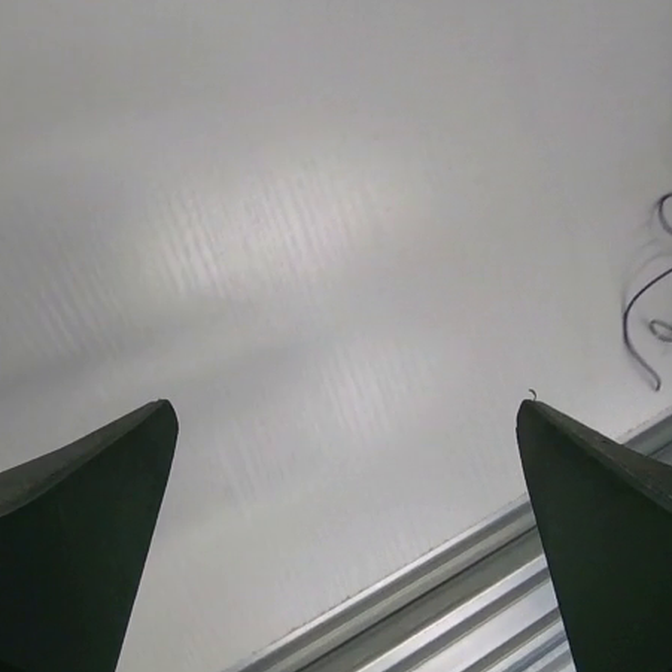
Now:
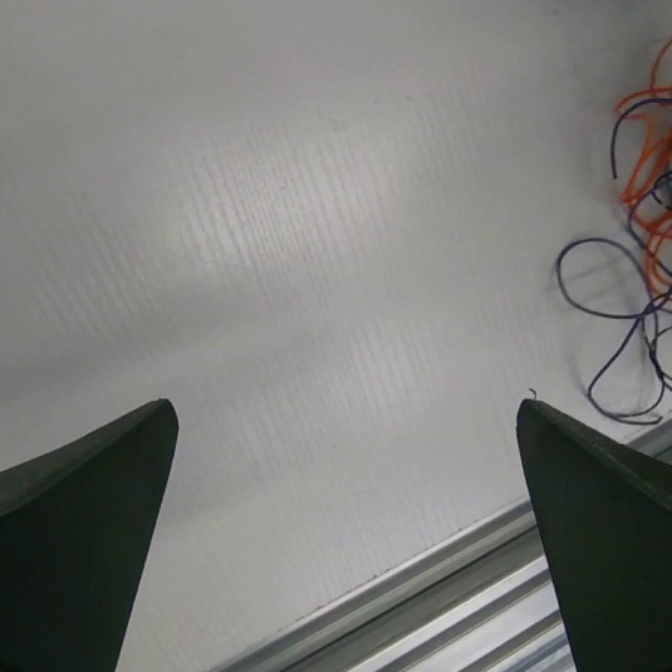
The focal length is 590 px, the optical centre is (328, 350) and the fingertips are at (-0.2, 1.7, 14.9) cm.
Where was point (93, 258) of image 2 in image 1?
[70, 287]
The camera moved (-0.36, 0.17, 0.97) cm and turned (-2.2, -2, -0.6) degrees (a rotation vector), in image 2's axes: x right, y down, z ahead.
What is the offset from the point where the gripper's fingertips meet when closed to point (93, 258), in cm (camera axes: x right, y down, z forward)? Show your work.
Same point in image 1: (70, 287)
Lens distortion: small
Without the rotation = (70, 287) rotated by (2.2, 2, 0.6) degrees = (94, 262)
Disparity in y = 262 - 258 = 4 px, too small to triangulate
Depth by eye: about 22.6 cm
Right of the camera = (x - centre x) * depth / focal length = (93 - 328) * 22.6 / 590 = -9.0 cm
Down from the camera = (y - centre y) * depth / focal length = (258 - 350) * 22.6 / 590 = -3.5 cm
Offset = (right, down, depth) - fingertips = (-9.0, -3.5, 22.6) - (-0.2, 1.7, 14.9) = (-8.8, -5.2, 7.7) cm
Would the fingertips close on that exact spot? no
